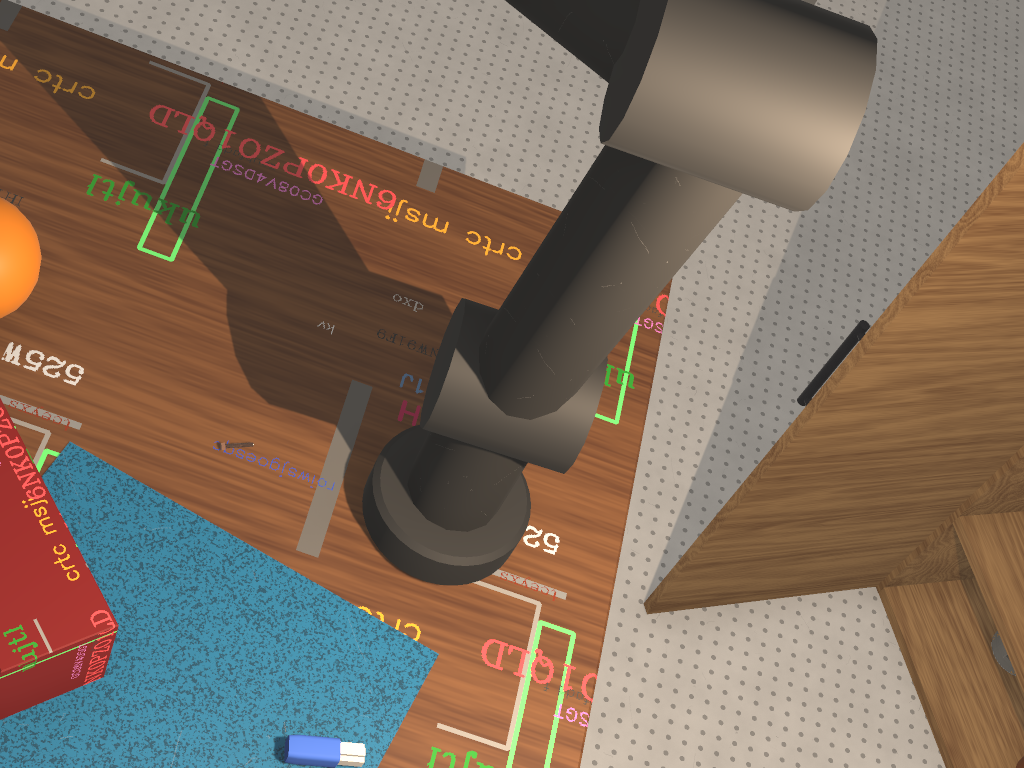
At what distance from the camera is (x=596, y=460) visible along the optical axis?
1.186 metres

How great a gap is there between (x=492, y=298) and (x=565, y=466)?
0.908ft

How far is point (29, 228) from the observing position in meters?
1.068

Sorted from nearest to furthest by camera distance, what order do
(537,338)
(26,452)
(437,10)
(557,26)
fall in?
1. (557,26)
2. (537,338)
3. (26,452)
4. (437,10)

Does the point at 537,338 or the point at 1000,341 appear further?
the point at 1000,341

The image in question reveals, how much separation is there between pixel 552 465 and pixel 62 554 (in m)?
0.279

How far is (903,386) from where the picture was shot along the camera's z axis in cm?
162.9

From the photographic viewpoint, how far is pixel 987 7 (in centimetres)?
284.0

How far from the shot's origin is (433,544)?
1.066 m

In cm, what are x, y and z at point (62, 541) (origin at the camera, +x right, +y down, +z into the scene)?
(-24.9, 8.7, 95.0)

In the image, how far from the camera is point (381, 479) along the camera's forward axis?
3.544 feet

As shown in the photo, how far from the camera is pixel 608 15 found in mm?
732

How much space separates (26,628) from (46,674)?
35mm

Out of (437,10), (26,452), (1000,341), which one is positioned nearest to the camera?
(26,452)

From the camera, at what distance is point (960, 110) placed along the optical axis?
266.5 cm

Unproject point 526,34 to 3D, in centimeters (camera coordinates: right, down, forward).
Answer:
(2.1, -49.9, 245.0)

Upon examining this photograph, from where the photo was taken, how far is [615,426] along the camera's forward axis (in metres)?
1.207

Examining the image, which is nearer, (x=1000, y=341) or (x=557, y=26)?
(x=557, y=26)

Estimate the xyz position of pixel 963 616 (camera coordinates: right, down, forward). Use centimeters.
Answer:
(55.1, 28.4, 209.3)

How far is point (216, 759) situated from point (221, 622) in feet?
0.284

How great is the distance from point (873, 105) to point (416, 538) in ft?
5.697

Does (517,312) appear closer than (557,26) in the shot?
No

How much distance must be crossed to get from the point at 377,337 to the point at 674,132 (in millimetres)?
543
